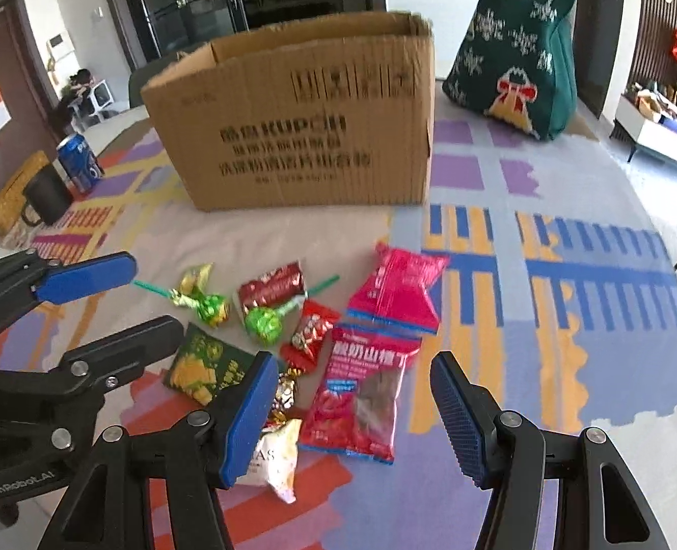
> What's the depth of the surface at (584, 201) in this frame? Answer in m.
0.246 m
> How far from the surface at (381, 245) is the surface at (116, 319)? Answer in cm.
25.5 cm
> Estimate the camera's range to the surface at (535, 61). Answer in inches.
9.4 in
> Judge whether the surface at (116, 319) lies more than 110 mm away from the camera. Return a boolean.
true
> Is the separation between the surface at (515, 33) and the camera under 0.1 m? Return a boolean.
false
